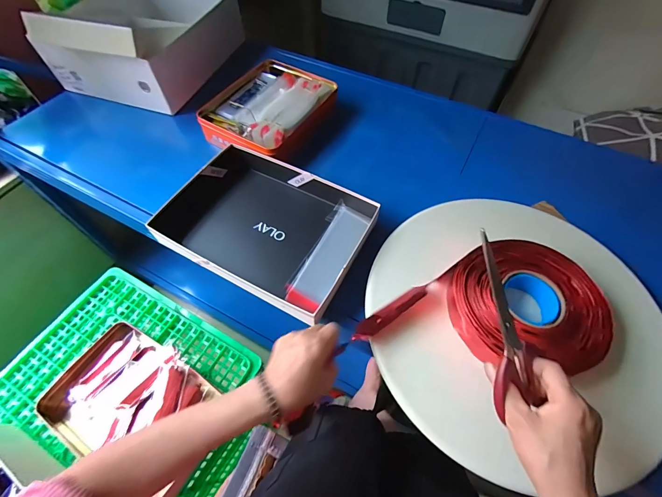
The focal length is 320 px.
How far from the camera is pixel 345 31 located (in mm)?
1307

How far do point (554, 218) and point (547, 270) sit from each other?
115 millimetres

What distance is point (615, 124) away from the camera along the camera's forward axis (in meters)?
1.119

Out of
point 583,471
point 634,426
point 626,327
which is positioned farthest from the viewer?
point 626,327

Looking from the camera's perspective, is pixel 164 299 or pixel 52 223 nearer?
pixel 164 299

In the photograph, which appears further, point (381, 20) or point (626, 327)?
point (381, 20)

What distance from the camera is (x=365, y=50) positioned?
1294 mm

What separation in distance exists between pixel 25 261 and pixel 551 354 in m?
1.375

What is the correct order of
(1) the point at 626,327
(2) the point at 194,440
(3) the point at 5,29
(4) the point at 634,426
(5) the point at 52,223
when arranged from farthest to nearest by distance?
(5) the point at 52,223 → (3) the point at 5,29 → (1) the point at 626,327 → (4) the point at 634,426 → (2) the point at 194,440

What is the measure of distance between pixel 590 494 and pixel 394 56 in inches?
53.58

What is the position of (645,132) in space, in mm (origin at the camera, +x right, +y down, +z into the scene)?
(993, -364, 1022)

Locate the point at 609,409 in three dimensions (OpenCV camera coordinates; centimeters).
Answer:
(34.5, 20.0, 40.2)

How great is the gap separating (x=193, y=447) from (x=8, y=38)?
908 mm

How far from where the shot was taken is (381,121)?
689 mm

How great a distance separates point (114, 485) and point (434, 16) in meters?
1.350

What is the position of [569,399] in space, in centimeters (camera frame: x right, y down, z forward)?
(20.6, 13.0, 28.0)

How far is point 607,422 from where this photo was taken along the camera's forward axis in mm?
395

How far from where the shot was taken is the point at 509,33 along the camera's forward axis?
3.357 ft

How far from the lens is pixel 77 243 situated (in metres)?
1.148

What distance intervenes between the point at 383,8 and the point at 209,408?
128.9cm

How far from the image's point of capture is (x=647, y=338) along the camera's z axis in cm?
43.3

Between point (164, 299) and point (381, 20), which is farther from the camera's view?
point (381, 20)

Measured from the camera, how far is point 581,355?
1.284 ft
